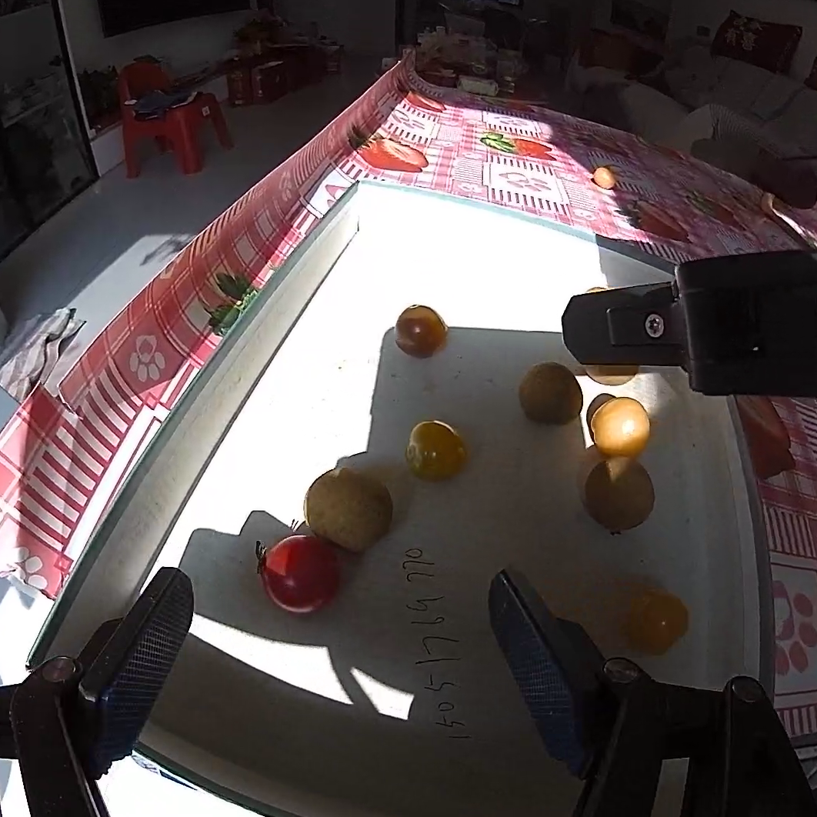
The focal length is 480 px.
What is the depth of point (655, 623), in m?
0.121
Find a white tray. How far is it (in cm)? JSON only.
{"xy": [258, 353], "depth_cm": 19.4}
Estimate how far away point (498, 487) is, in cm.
16.6
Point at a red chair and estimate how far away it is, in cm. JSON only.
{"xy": [175, 121], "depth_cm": 153.0}
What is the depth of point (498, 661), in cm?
12.8
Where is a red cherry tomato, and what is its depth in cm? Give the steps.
Position in the image: (298, 572)
Edges: (265, 592), (340, 554)
Size in the image = sqrt((340 - 265)^2 + (592 - 554)^2) = 84 px
Physical size: about 2.3 cm
Distance from the camera = focal length * physical size / size in the image = 480 * 2.3 / 84 = 13.1 cm
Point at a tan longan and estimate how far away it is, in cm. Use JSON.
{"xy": [349, 509], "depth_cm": 13.8}
